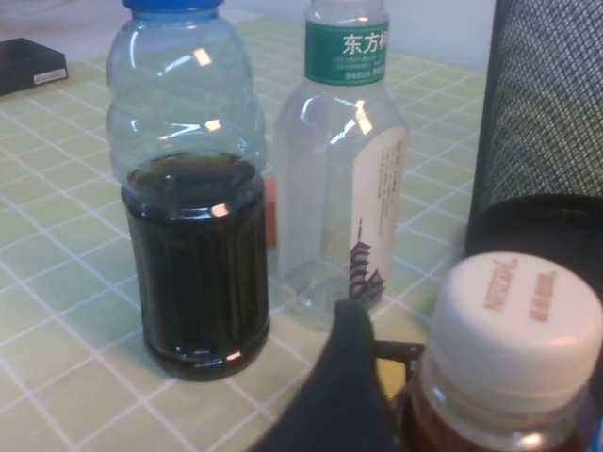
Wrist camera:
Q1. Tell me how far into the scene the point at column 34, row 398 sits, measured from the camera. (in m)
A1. 0.296 meters

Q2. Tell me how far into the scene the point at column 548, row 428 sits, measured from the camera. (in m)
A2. 0.110 meters

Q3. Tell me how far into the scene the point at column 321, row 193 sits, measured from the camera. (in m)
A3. 0.295 meters

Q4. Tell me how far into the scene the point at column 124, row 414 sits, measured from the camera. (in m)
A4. 0.288 meters

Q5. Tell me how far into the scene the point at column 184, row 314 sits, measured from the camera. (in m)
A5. 0.282 meters

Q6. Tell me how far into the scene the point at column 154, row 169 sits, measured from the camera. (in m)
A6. 0.252 meters

